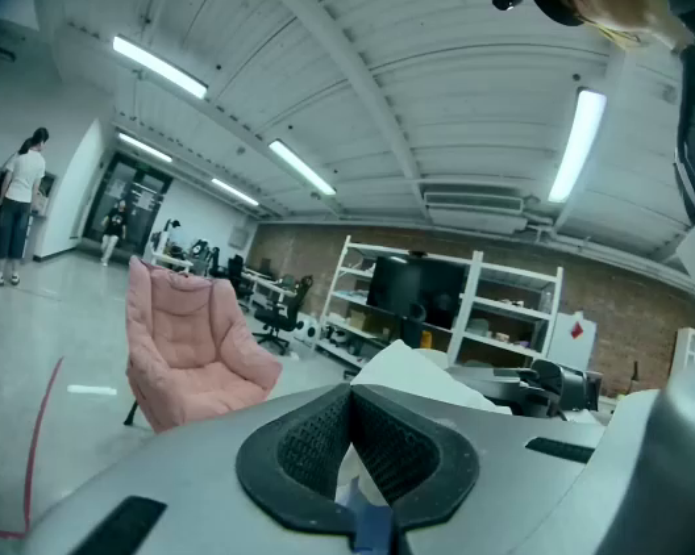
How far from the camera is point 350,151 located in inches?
98.22

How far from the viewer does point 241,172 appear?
3.88 m

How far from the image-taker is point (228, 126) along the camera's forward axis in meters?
2.18

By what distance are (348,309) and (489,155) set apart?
306.2 centimetres

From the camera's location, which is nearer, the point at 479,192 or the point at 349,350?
the point at 479,192

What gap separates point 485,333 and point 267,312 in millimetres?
2768

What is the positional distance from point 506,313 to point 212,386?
2931 millimetres

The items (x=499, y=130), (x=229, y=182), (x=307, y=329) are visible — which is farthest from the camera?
(x=229, y=182)

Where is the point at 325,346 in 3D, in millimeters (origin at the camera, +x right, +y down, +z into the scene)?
(-342, 1090, 3010)

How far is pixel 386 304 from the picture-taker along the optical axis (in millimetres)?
2526

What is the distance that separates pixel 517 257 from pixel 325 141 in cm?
312.0

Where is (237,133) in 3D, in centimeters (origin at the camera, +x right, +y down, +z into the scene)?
(-156.0, -209.0, 231.0)

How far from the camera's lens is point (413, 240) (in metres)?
3.33

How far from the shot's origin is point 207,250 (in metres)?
2.95

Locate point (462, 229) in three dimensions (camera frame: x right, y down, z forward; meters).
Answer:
(1.759, -0.751, 2.783)

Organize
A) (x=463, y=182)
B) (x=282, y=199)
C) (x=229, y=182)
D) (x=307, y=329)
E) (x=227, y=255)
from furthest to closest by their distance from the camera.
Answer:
1. (x=227, y=255)
2. (x=282, y=199)
3. (x=229, y=182)
4. (x=307, y=329)
5. (x=463, y=182)

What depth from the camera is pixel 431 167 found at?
2.30 metres

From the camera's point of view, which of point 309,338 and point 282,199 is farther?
point 282,199

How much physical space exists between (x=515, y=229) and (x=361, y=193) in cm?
256.7

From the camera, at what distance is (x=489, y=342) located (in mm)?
1887

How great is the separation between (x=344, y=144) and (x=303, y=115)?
63.6 centimetres

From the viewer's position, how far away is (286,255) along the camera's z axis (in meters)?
5.15

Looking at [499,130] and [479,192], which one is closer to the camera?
[499,130]
